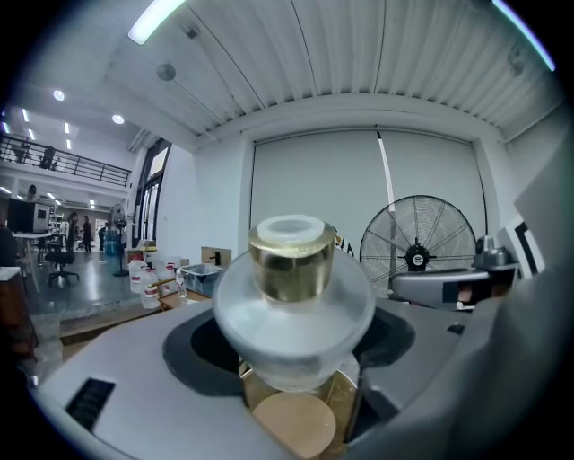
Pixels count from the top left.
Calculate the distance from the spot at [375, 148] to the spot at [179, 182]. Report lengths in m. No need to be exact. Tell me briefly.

Somewhere around 3.1 m.

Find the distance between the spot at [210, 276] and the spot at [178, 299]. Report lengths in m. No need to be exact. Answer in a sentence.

I get 0.4 m.

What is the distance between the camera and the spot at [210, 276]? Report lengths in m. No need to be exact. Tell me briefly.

About 1.1 m.

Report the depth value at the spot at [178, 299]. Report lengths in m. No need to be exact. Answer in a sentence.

The depth is 0.8 m.

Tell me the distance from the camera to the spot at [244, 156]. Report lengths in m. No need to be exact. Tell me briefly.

Estimated at 1.6 m.

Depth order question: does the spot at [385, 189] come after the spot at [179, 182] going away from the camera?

No.

